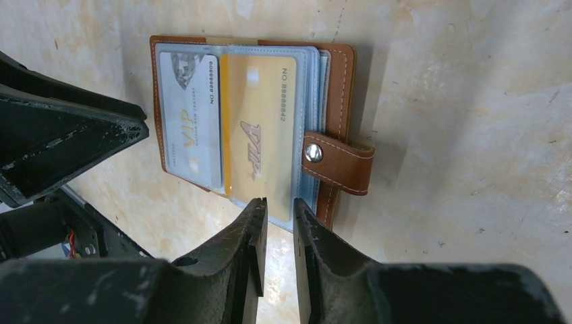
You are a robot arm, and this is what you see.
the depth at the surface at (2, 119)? ~16.0 cm
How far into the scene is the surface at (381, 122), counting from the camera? ~13.5 cm
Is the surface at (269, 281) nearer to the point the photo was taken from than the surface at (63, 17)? yes
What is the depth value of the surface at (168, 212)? ~26.4 cm
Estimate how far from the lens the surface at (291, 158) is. ~14.9 cm
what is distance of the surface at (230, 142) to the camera ~17.5 cm
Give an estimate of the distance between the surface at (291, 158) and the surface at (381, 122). ~4.7 cm
